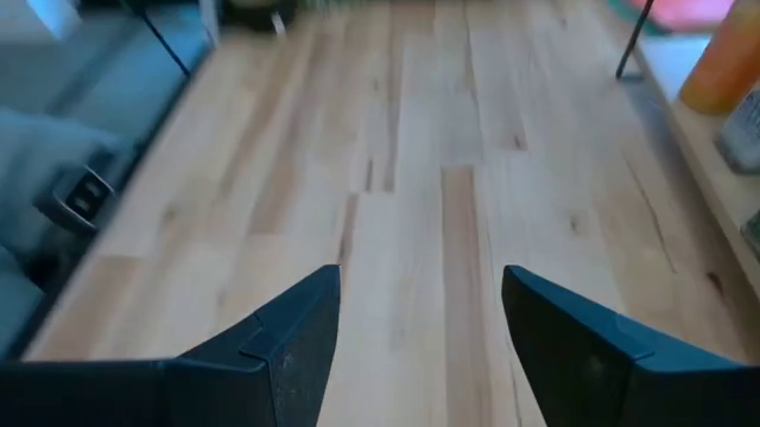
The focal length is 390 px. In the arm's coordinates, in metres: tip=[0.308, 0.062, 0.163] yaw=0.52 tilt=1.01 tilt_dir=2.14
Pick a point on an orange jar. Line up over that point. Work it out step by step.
Orange jar: at (724, 59)
Where the gripper would land: (424, 408)
Error right in the image ~ 0.251 m
Error up in the image ~ 0.232 m
Image right, in the arm's axes = (cos(yaw), sin(yaw)) = (cos(0.52), sin(0.52)) = (0.868, 0.497)
Image up, in the arm's axes = (-sin(yaw), cos(yaw)) = (-0.497, 0.868)
Move = error right * image right + error up * image up = 0.251 * (0.868, 0.497) + 0.232 * (-0.497, 0.868) = (0.103, 0.326) m
New position = tip + move = (0.308, 0.062) + (0.103, 0.326) = (0.411, 0.388) m
Distance to move = sqrt(0.103**2 + 0.326**2) = 0.342 m
Already lined up (within 0.02 m)? 0.342 >= 0.02, so no
